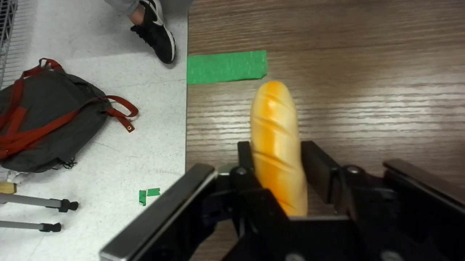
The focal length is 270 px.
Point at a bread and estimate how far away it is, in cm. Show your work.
Location: (274, 133)
Opposite edges: (252, 153), (300, 146)
Span in pixels = √((300 - 252)² + (153 - 146)²) = 49 px
Physical span ≈ 2.8 cm
Distance = focal length × physical span / span in pixels = 270 × 2.8 / 49 = 15.4 cm
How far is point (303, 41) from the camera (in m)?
0.206
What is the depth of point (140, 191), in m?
0.912
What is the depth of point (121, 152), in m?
0.955
